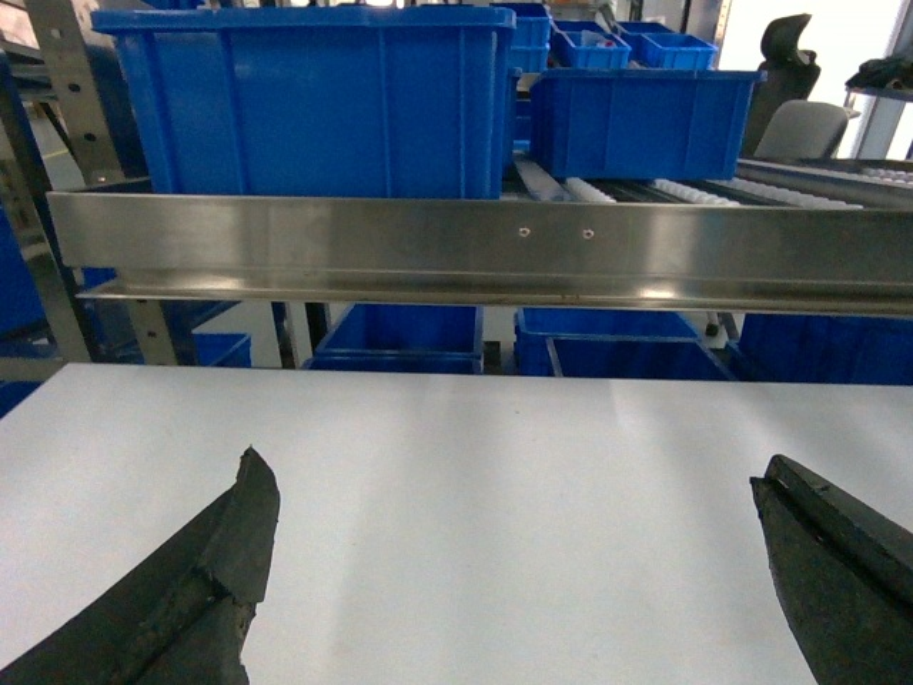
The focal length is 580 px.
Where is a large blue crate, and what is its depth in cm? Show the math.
Position in the image: (350, 100)
Edge pixels: (133, 102), (504, 102)
Apparent size = 504 - 133 = 371 px
Actual size ≈ 33.0 cm
Distance = focal length · actual size / apparent size = 580 · 33.0 / 371 = 51.6 cm
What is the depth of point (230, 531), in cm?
8.6
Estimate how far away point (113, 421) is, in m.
0.55
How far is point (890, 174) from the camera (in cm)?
118.9
